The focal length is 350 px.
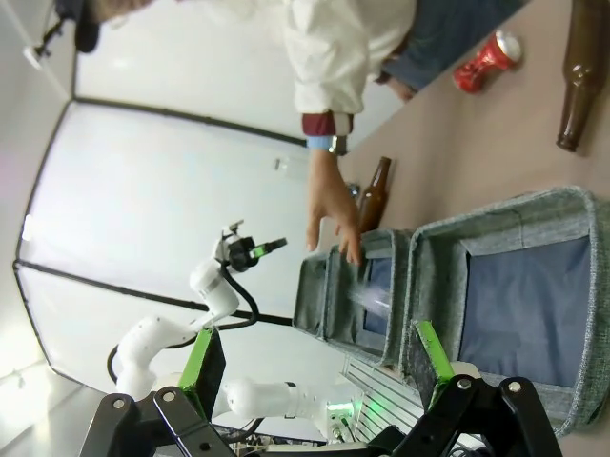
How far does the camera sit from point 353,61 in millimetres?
504

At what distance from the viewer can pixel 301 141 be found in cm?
177.4

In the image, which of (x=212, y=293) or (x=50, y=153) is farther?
(x=50, y=153)

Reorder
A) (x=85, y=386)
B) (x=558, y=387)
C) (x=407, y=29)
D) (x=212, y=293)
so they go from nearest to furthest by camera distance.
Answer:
(x=558, y=387) < (x=407, y=29) < (x=212, y=293) < (x=85, y=386)

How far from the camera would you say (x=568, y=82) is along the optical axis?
11.05 inches

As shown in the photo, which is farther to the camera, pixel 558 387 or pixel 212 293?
pixel 212 293

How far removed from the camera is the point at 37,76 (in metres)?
1.104

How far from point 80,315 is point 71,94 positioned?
1158 millimetres

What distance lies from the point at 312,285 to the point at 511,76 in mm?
813

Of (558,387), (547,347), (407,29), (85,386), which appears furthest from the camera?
(85,386)

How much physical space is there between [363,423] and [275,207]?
1.047m

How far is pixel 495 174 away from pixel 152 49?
1.459m

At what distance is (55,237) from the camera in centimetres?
130.3

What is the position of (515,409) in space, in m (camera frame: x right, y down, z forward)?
(0.060, 0.050, 0.077)

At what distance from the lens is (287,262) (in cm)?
156.9

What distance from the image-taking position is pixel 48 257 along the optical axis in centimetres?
127.4

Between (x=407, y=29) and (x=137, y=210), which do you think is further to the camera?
(x=137, y=210)

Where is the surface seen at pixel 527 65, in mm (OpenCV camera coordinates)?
(315, -242, 378)

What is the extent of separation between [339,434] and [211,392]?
0.958 m

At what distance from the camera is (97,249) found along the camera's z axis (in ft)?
4.447

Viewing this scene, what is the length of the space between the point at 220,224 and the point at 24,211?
991 millimetres

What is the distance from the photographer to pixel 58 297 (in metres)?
1.307

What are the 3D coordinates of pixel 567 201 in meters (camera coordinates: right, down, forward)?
(0.251, -0.033, 0.264)
